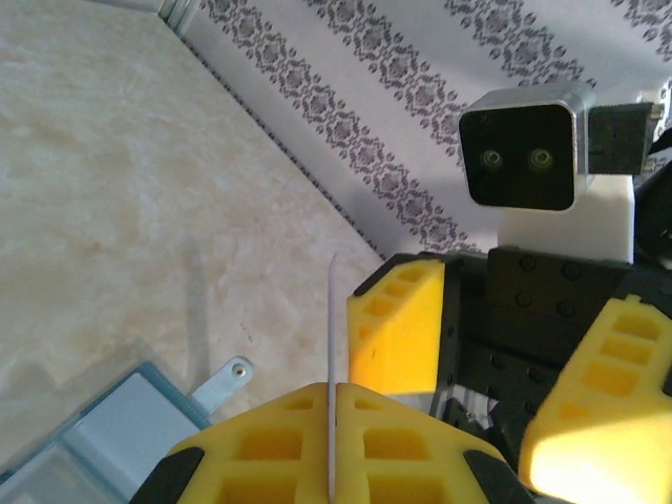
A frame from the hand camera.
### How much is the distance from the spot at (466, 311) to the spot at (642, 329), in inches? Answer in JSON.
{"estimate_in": 3.0}

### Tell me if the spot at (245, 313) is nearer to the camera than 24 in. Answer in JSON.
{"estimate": true}

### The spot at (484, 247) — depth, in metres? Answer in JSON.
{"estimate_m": 0.676}

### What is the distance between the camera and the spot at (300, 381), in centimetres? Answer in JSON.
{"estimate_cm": 39.8}

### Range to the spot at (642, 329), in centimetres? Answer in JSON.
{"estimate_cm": 11.6}

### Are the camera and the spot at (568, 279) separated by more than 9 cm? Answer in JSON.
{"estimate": true}

